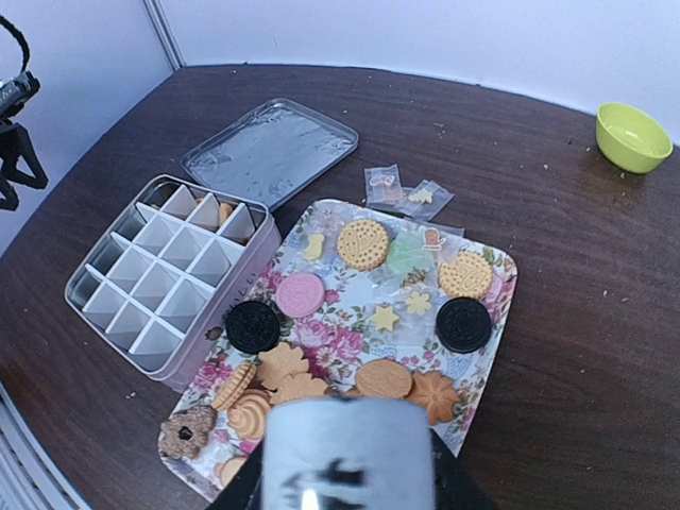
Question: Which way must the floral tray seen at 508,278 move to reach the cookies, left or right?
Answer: left

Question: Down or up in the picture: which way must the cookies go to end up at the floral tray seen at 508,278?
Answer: up

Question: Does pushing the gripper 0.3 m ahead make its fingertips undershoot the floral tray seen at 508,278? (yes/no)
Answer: no

